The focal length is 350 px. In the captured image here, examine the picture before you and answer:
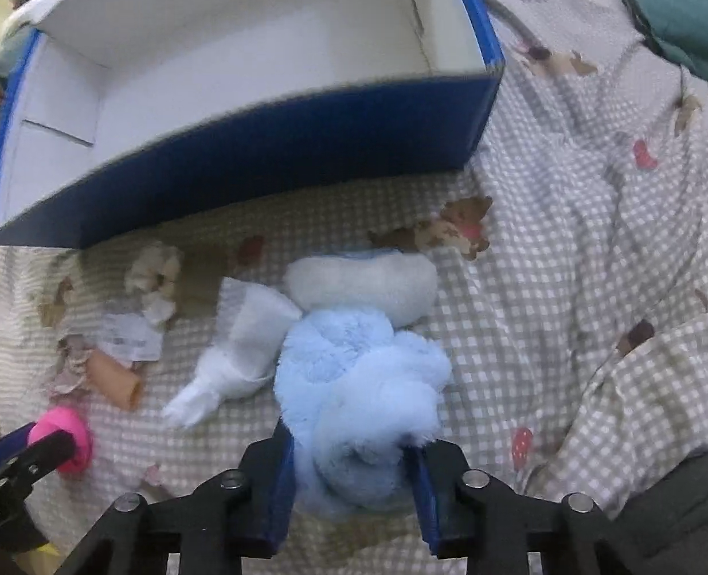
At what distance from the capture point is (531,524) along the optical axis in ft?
0.190

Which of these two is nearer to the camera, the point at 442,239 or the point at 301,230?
the point at 442,239

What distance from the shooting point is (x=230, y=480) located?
2.88 inches

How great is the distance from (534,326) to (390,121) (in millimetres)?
108

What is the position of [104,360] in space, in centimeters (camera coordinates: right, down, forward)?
(-16.1, 4.3, 18.3)

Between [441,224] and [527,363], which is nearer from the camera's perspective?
[527,363]

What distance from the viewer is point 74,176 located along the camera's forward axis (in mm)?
246

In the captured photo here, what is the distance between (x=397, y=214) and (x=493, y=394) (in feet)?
0.360

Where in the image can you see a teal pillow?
(701, 13)

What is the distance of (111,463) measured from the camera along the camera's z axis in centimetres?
16.1

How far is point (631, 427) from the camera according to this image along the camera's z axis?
111 millimetres

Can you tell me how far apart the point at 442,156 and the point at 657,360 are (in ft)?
0.491

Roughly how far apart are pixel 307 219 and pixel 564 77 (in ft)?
0.743

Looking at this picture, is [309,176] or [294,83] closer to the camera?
[309,176]

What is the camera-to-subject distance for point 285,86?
226 mm

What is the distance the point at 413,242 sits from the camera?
0.179 metres

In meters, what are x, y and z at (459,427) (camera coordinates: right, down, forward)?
(0.044, 0.058, 0.135)

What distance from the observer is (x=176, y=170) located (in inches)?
5.66
